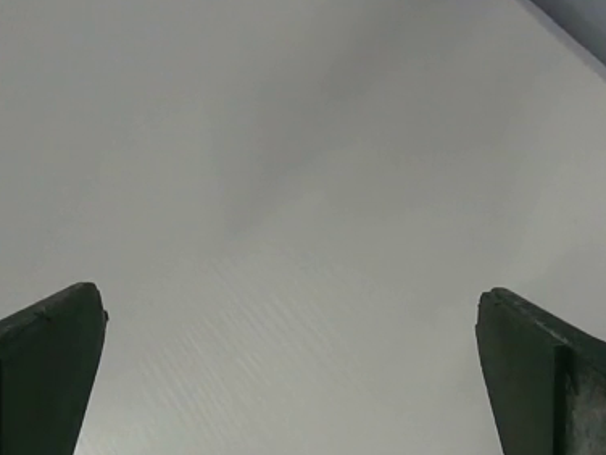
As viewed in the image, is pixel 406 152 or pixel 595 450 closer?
pixel 595 450

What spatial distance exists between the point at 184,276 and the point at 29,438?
0.222 meters

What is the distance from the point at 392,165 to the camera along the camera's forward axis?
1.091ft

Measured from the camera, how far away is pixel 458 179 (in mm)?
325

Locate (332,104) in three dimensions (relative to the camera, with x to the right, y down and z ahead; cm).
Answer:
(1.6, -6.8, 34.7)

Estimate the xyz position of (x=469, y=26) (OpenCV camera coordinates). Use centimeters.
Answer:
(9.2, -11.1, 34.6)

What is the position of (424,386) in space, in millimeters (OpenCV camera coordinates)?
(58, 76, 302)

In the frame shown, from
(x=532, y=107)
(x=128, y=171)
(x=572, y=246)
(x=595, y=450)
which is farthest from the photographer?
(x=128, y=171)

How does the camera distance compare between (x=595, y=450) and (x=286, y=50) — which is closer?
(x=595, y=450)

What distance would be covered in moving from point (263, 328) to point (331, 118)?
0.387 ft

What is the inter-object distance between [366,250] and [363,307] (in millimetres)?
29

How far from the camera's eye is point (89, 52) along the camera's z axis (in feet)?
1.249

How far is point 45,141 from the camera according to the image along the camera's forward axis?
370 mm

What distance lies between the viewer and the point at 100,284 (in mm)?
342

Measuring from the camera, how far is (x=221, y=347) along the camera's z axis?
0.323 metres

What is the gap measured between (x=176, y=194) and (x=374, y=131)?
0.113 metres

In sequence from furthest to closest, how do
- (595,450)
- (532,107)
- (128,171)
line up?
(128,171), (532,107), (595,450)

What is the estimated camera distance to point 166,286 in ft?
1.100

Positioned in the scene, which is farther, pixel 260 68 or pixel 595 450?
pixel 260 68

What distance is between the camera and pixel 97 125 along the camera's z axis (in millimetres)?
367

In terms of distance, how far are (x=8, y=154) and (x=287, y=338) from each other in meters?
0.199

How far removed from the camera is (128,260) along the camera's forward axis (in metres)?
0.343

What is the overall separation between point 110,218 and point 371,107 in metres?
0.155
